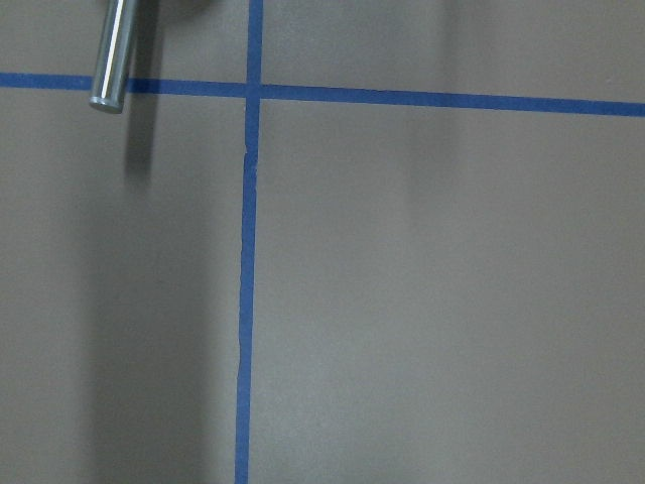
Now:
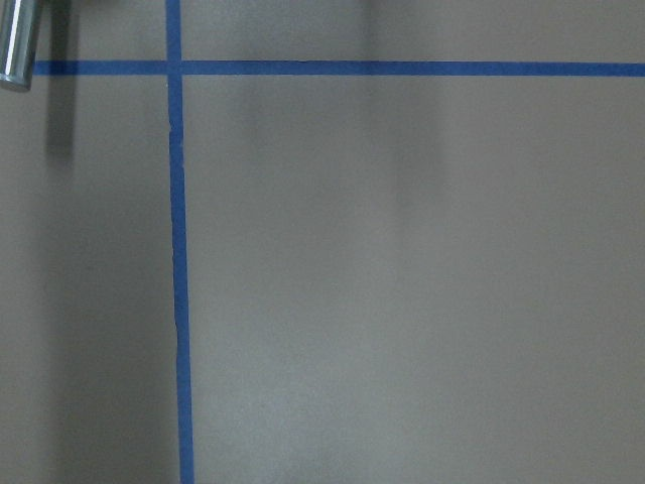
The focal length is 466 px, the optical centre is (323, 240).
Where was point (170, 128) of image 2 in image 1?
[245, 150]
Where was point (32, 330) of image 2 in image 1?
[102, 338]
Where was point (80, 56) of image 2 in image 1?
[162, 76]
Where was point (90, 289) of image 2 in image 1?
[159, 302]
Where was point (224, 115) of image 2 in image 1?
[298, 140]
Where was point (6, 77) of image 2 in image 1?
[102, 100]
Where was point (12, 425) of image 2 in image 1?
[77, 427]
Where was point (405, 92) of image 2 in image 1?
[477, 125]
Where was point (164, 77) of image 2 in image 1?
[243, 100]
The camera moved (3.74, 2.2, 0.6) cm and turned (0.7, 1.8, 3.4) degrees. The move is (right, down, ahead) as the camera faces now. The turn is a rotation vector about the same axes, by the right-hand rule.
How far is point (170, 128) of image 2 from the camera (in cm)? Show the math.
In image 1: (245, 150)
Lens distortion: small
Without the rotation = (245, 150) rotated by (-0.7, -1.8, -3.4) degrees = (225, 161)
Parallax in x = 225 - 170 = 55 px
Pixels from centre = 225 - 323 = -98 px
Depth = (focal length * move right - pixels from centre * move ahead) / parallax = (466 * 3.74 - (-98) * 0.6) / 55 = (1742.84 - (-58.8)) / 55 = 1801.64 / 55 = 32.8 cm
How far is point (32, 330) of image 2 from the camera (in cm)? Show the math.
In image 1: (102, 338)
Lens distortion: small
Without the rotation = (102, 338) rotated by (-0.7, -1.8, -3.4) degrees = (90, 359)
Parallax in x = 90 - 32 = 58 px
Pixels from centre = 90 - 323 = -233 px
Depth = (focal length * move right - pixels from centre * move ahead) / parallax = (466 * 3.74 - (-233) * 0.6) / 58 = (1742.84 - (-139.8)) / 58 = 1882.64 / 58 = 32.5 cm
